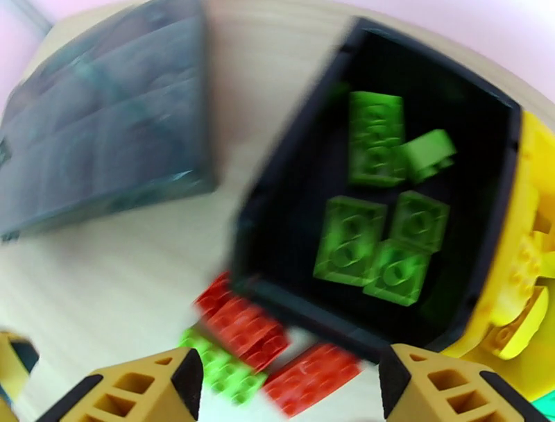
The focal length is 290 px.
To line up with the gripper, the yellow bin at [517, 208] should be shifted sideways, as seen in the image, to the left.
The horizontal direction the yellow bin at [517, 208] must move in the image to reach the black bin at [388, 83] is left.
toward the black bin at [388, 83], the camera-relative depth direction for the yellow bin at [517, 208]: farther
